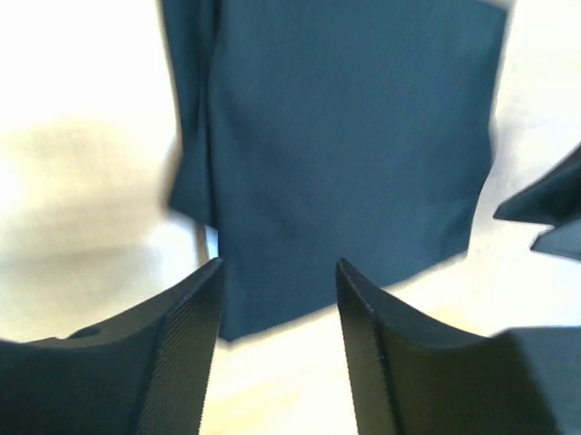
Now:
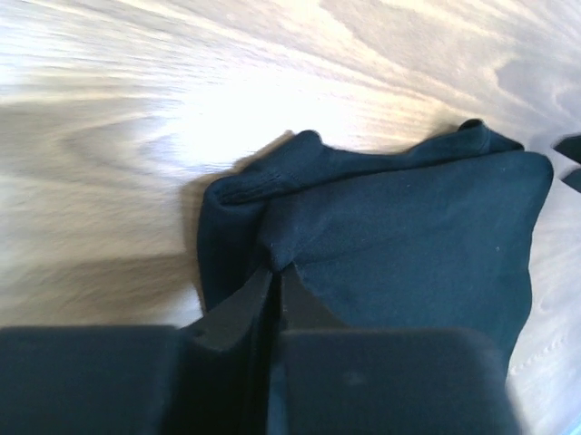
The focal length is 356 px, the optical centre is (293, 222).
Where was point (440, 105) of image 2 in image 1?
out of view
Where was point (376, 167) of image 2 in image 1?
out of view
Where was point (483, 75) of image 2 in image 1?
out of view
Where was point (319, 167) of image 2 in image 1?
out of view
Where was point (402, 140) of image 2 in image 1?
out of view
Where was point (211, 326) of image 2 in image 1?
on the gripper
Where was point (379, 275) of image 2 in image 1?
[303, 99]
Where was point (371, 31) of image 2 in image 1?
out of view
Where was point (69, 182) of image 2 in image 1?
out of view
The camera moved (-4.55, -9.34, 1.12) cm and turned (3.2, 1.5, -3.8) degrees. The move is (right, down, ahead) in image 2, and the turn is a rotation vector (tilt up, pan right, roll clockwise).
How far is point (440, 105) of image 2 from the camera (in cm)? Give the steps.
In image 1: out of view, so can't triangulate
Depth by eye ~ 22.4 cm
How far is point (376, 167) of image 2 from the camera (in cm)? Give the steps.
In image 1: out of view, so can't triangulate
Depth by eye ~ 19.5 cm
